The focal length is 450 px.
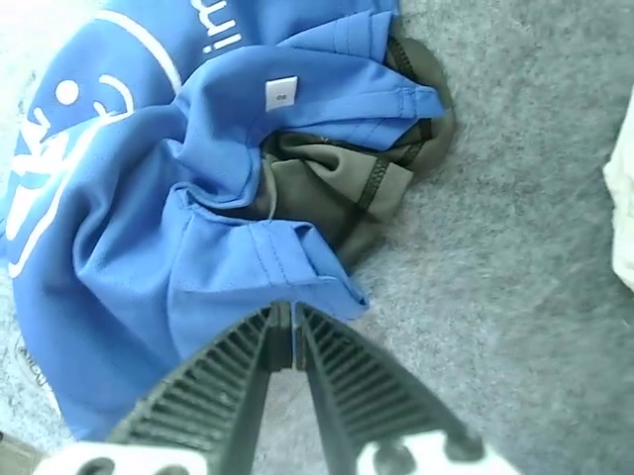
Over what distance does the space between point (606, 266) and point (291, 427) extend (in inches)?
7.22

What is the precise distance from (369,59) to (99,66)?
0.12m

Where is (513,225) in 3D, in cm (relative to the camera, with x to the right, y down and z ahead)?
(9.9, -0.7, 22.3)

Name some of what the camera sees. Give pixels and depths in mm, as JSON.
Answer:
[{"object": "crumpled blue shirt", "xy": [130, 198], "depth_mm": 180}, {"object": "olive garment", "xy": [337, 178], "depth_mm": 203}]

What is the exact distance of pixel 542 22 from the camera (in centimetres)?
21.3

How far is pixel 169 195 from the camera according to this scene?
0.604ft

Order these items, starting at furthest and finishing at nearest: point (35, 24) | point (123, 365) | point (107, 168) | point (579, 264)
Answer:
point (35, 24) → point (579, 264) → point (123, 365) → point (107, 168)

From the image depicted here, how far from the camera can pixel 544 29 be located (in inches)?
8.40

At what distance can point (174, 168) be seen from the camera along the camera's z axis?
186mm

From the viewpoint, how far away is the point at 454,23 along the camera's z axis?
0.722 ft

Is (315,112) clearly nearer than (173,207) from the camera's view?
No

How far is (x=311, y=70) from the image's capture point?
19.9cm

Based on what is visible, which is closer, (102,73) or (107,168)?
(107,168)

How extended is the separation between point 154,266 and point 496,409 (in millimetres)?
182

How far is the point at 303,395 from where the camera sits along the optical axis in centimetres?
25.0

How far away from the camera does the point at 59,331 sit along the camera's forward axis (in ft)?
0.60

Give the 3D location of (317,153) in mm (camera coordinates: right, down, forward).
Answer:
(1, -40, 209)

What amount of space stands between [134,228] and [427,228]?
0.14 meters
